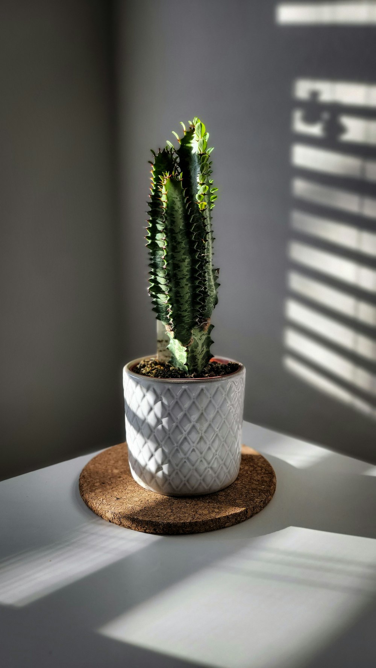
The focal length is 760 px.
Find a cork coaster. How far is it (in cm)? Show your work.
Position in the image: (173, 511)
Endpoints: (80, 494), (271, 498)
Span in the image = √((271 - 80)² + (498 - 494)²) = 191 px
Actual span ≈ 18.4 cm
Depth = focal length · actual span / span in the image = 760 · 18.4 / 191 = 73.2 cm
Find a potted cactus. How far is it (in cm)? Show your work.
Position in the image: (185, 360)
Endpoints: (182, 125), (185, 494)
Span in the image = √((185 - 182)² + (494 - 125)²) = 369 px
Actual span ≈ 35.4 cm
Depth = focal length · actual span / span in the image = 760 · 35.4 / 369 = 72.9 cm
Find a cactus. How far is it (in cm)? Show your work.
Position in the image: (184, 246)
Endpoints: (182, 123), (185, 372)
Span in the image = √((185 - 182)² + (372 - 123)²) = 249 px
Actual span ≈ 23.6 cm
Depth = focal length · actual span / span in the image = 760 · 23.6 / 249 = 72.0 cm
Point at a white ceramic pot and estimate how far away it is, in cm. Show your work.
Position in the image: (184, 431)
Endpoints: (141, 358), (217, 490)
Span in the image = √((217 - 141)² + (490 - 358)²) = 152 px
Actual span ≈ 14.7 cm
Depth = focal length · actual span / span in the image = 760 · 14.7 / 152 = 73.5 cm
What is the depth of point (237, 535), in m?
0.693
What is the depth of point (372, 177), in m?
0.873
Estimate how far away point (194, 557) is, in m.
0.661
